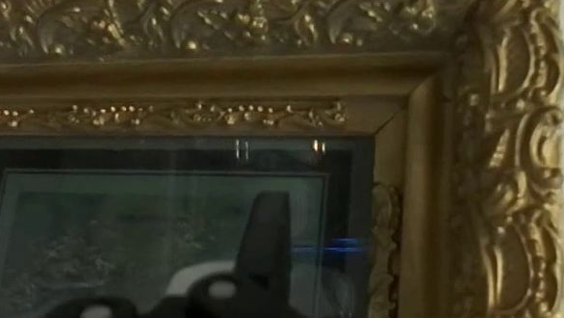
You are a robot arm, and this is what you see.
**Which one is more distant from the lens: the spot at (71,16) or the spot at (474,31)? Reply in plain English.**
Given the spot at (71,16) and the spot at (474,31), the farther one from the lens is the spot at (71,16).

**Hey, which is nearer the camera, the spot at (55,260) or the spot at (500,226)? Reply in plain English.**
In the comparison between the spot at (55,260) and the spot at (500,226), the closer to the camera is the spot at (500,226).

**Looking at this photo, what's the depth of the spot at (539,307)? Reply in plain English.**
The range from the camera to the spot at (539,307) is 18.5 cm.

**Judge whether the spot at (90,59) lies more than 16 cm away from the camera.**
Yes

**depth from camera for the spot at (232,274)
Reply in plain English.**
From where the picture was taken, the spot at (232,274) is about 12.1 cm away.

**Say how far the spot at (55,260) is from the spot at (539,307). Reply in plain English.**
The direct distance between the spot at (55,260) and the spot at (539,307) works out to 18.6 cm.

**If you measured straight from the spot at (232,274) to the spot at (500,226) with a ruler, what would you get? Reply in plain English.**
The estimated distance from the spot at (500,226) to the spot at (232,274) is 10.1 cm.

